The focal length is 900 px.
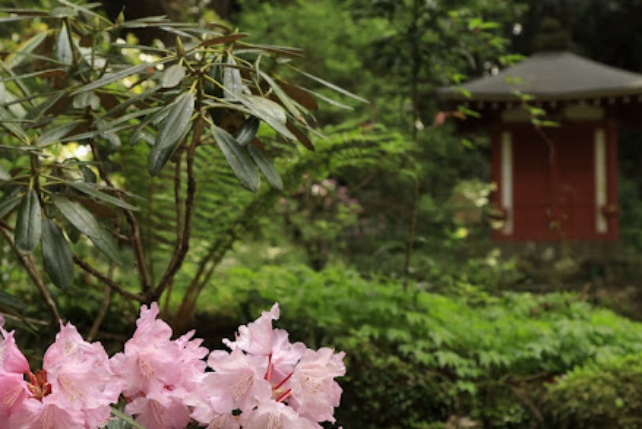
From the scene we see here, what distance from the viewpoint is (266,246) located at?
546 cm

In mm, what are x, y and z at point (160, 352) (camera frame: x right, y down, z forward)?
(-248, 213, 1396)

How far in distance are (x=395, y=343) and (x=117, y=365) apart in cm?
268

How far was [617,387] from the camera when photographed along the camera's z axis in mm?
3681

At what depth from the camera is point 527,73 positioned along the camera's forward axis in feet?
32.9

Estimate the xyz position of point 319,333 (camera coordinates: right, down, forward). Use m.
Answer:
(-0.01, 0.51, 3.91)

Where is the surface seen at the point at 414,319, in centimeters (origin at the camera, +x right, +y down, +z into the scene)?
(42, 47, 401)

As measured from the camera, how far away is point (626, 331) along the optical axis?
15.4 feet

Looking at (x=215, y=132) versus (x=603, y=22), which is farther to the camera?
(x=603, y=22)

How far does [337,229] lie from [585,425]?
259cm

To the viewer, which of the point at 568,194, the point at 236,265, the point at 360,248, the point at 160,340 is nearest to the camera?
the point at 160,340

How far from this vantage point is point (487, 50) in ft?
17.3

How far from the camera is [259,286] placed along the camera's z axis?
13.5 feet

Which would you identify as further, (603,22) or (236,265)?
(603,22)

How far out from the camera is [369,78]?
8096 mm

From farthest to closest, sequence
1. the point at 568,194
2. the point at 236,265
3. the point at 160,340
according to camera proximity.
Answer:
the point at 568,194 → the point at 236,265 → the point at 160,340

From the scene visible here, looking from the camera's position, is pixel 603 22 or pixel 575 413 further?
pixel 603 22

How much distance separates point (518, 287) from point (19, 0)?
17.0ft

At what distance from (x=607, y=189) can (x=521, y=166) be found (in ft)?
3.26

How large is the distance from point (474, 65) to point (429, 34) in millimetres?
314

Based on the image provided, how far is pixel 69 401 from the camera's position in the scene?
124 centimetres

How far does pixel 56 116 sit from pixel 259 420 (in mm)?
858

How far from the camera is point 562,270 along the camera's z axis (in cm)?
969
